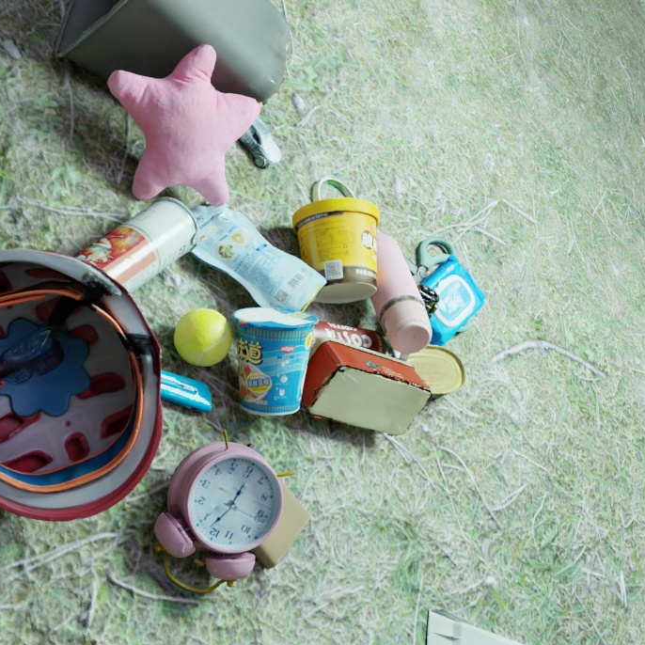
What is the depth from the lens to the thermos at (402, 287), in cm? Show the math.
Edges: (376, 234), (419, 350)
Real size parallel to the image plane ≈ 17.0 cm
Size in pixels = √((419 − 376)² + (350 − 234)²) = 124 px
Focal length ≈ 860 px
Depth = focal length × real size / size in pixels = 860 × 17.0 / 124 = 117.9 cm
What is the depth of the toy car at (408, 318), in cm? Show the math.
Edges: (417, 284), (417, 351)
Real size parallel to the image plane ≈ 9.7 cm
Size in pixels = 351 − 284 = 67 px
Depth = focal length × real size / size in pixels = 860 × 9.7 / 67 = 124.5 cm
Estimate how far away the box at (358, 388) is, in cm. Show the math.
Edges: (306, 373), (426, 403)
Real size parallel to the image plane ≈ 15.6 cm
Size in pixels = √((426 − 306)² + (403 − 373)²) = 124 px
Depth = focal length × real size / size in pixels = 860 × 15.6 / 124 = 108.2 cm
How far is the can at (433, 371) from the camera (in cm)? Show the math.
Edges: (423, 348), (456, 391)
Real size parallel to the image plane ≈ 7.7 cm
Size in pixels = √((456 − 423)² + (391 − 348)²) = 54 px
Depth = focal length × real size / size in pixels = 860 × 7.7 / 54 = 122.6 cm
